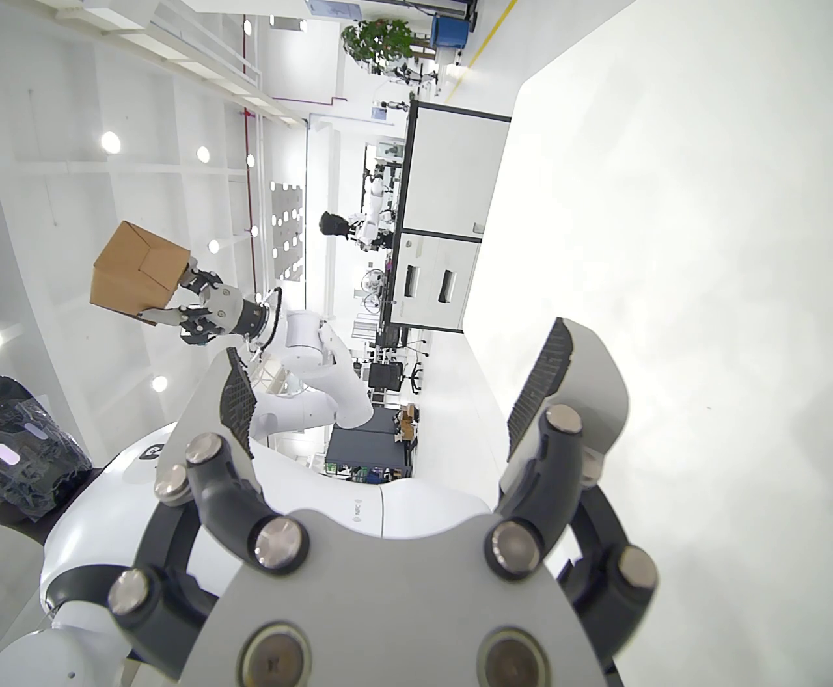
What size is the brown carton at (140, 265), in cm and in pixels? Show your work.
Physical size ≈ 10.6 cm
Endpoints: (118, 311), (155, 234)
Apparent size = sqrt((155 - 118)^2 + (311 - 234)^2) = 85 px
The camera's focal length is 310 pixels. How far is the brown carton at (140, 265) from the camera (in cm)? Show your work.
Distance from the camera = focal length * physical size / apparent size = 310 * 10.6 / 85 = 38.7 cm
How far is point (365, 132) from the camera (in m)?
6.310
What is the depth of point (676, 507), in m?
0.220
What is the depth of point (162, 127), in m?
4.144
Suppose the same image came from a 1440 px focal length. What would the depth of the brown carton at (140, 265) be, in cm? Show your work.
Distance from the camera = focal length * physical size / apparent size = 1440 * 10.6 / 85 = 179.6 cm
